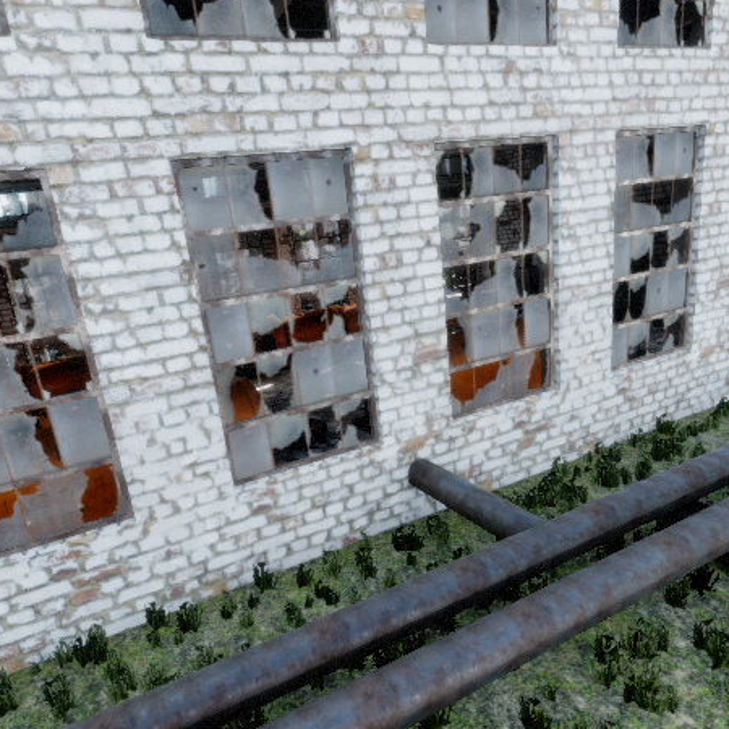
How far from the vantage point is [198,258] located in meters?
24.3

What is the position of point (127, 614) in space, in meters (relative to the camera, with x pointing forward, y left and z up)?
(7.76, 3.81, -4.01)

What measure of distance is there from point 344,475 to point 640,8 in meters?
17.9

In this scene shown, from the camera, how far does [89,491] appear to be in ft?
32.3

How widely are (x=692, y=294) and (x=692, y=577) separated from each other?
8175 millimetres

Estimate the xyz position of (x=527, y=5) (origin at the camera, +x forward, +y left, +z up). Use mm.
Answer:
(15630, -4443, 9987)

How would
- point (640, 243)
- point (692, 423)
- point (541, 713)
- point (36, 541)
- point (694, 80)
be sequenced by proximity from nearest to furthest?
point (541, 713), point (36, 541), point (694, 80), point (692, 423), point (640, 243)

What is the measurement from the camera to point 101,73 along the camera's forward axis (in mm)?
6671

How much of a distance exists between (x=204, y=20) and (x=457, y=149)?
763 centimetres

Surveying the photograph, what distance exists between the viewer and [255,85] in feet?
25.2

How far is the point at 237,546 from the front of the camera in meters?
8.54

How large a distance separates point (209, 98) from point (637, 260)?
2241 centimetres

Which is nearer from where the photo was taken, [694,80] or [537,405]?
[537,405]

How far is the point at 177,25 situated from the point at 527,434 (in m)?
12.7

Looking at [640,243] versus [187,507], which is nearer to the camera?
[187,507]

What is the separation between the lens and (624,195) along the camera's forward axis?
2529cm

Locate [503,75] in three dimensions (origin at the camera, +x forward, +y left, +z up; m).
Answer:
(9.80, -2.39, 5.10)

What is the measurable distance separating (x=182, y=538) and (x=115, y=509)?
305cm

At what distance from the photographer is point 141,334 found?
24.1 feet

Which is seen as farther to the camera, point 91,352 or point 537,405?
point 537,405

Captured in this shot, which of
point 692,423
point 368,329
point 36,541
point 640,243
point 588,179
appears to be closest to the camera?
point 36,541

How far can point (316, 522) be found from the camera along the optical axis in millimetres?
9242

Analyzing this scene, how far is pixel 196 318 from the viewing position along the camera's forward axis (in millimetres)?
7695
